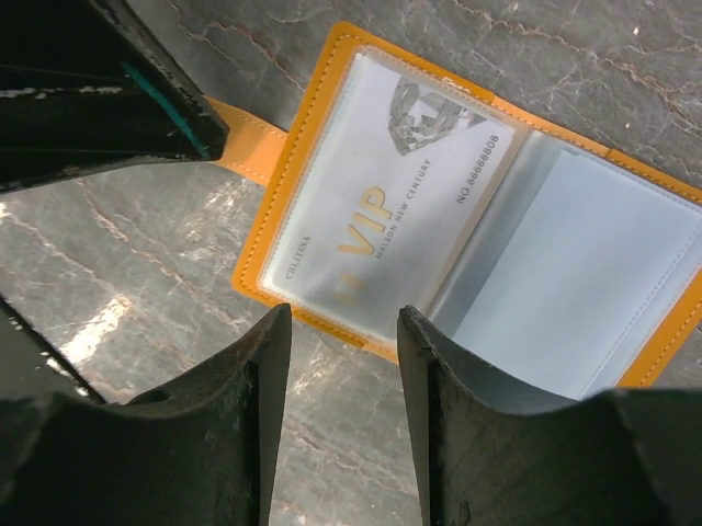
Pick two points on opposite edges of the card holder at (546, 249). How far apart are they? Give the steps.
Physical size ≈ 16.3 cm
Edges: (283, 152), (683, 338)
Size in pixels = √((683 − 283)² + (338 − 152)²) = 441 px
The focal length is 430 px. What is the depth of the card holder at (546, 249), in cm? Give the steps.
Depth = focal length × physical size ÷ size in pixels = 430 × 16.3 ÷ 441 = 15.9 cm
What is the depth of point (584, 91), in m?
0.144
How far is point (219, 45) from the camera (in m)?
0.155
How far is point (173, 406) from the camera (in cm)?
6.8
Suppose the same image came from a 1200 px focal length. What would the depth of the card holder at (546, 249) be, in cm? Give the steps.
Depth = focal length × physical size ÷ size in pixels = 1200 × 16.3 ÷ 441 = 44.4 cm
